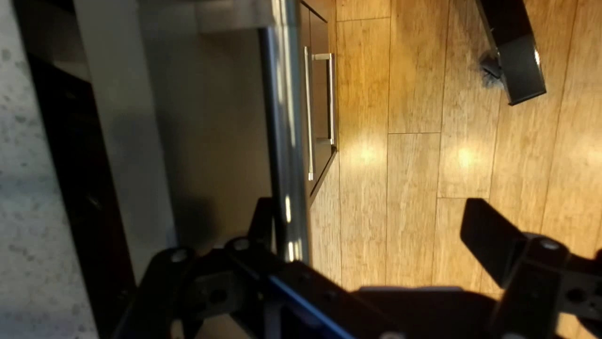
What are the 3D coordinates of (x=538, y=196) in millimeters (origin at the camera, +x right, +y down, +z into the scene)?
(615, 67, 903)

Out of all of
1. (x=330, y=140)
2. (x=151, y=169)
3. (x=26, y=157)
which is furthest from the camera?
(x=330, y=140)

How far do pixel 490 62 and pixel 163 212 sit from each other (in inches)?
34.88

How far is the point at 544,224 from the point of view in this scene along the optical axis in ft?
3.015

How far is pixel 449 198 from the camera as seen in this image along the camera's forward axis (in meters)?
0.945

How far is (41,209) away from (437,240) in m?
1.008

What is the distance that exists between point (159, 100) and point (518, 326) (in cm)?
12.1

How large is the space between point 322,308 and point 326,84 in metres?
0.597

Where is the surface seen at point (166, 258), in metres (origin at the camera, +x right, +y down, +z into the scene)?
(-0.041, 0.027, 0.104)

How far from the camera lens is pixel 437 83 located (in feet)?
2.875

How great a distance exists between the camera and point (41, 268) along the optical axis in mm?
107

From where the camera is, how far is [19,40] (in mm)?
99

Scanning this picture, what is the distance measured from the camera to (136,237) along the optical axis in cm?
12.8

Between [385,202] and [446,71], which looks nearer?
[446,71]

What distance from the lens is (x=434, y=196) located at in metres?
0.951

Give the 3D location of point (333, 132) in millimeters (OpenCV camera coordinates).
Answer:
(61, -79, 711)

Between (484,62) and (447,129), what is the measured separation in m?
0.178

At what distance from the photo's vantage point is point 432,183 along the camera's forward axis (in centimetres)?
94.2

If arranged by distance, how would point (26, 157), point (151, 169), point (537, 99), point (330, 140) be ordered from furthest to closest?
point (537, 99) > point (330, 140) > point (151, 169) > point (26, 157)

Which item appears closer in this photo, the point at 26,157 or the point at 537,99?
the point at 26,157

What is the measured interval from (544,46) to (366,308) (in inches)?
38.57

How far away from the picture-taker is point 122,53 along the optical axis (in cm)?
11.2

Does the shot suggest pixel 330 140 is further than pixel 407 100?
No
